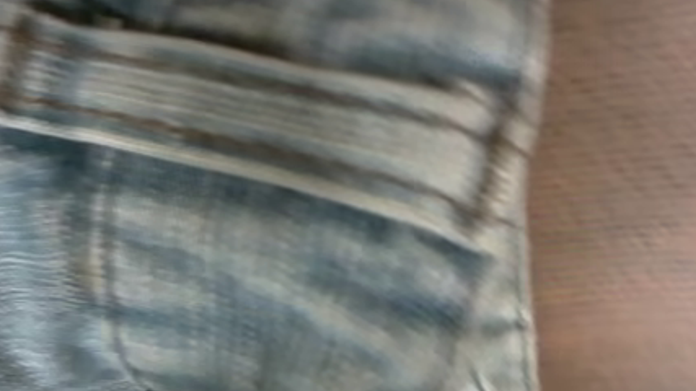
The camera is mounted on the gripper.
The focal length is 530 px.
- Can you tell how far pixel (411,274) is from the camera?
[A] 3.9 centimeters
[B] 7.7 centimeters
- [B] 7.7 centimeters
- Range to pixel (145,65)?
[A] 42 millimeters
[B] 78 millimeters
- [B] 78 millimeters
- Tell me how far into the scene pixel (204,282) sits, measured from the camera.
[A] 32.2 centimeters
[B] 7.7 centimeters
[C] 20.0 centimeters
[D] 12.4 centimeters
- [B] 7.7 centimeters
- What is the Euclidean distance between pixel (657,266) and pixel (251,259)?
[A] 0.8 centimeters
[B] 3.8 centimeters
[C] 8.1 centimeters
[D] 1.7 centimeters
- [C] 8.1 centimeters
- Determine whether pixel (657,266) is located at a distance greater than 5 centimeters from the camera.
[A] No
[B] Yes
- [B] Yes
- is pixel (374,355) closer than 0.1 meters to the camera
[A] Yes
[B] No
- [A] Yes
